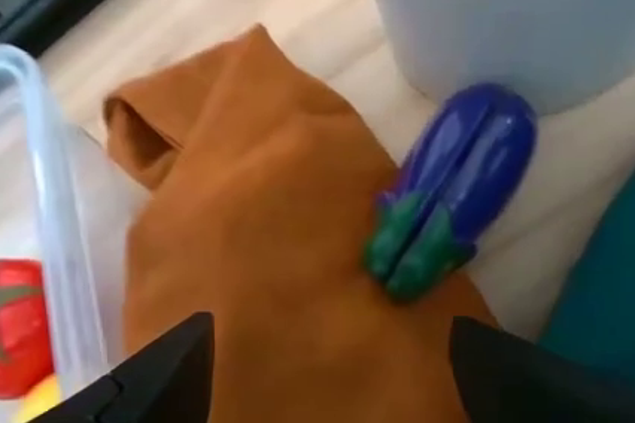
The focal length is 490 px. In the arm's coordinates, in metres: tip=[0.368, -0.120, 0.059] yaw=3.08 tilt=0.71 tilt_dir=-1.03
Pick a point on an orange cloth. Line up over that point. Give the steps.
Orange cloth: pixel (273, 280)
Where the gripper would land: (361, 340)
Offset right in the picture ≈ -0.020 m
Offset up in the picture ≈ 0.016 m
Picture right, in the arm's axes = (cos(yaw), sin(yaw)) = (cos(3.08), sin(3.08)) = (-0.998, 0.062)
Picture up, in the arm's axes = (-sin(yaw), cos(yaw)) = (-0.062, -0.998)
Move = offset right × picture right + offset up × picture up = -0.020 × (-0.998, 0.062) + 0.016 × (-0.062, -0.998) = (0.019, -0.017) m
New position = tip + move = (0.368, -0.120) + (0.019, -0.017) = (0.387, -0.137) m
Length of the move = √(0.019² + (-0.017)²) = 0.025 m
Lined up before the move (within 0.02 m)? 0.025 ≥ 0.02, so no
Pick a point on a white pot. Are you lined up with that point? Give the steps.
White pot: pixel (510, 26)
Where the gripper would land: (361, 340)
Offset right in the picture ≈ 0.044 m
Offset up in the picture ≈ 0.080 m
Picture right, in the arm's axes = (cos(yaw), sin(yaw)) = (cos(3.08), sin(3.08)) = (-0.998, 0.062)
Picture up, in the arm's axes = (-sin(yaw), cos(yaw)) = (-0.062, -0.998)
Move = offset right × picture right + offset up × picture up = 0.044 × (-0.998, 0.062) + 0.080 × (-0.062, -0.998) = (-0.049, -0.077) m
New position = tip + move = (0.368, -0.120) + (-0.049, -0.077) = (0.319, -0.197) m
Length of the move = √((-0.049)² + (-0.077)²) = 0.091 m
Lined up (within 0.02 m)? 0.091 ≥ 0.02, so no
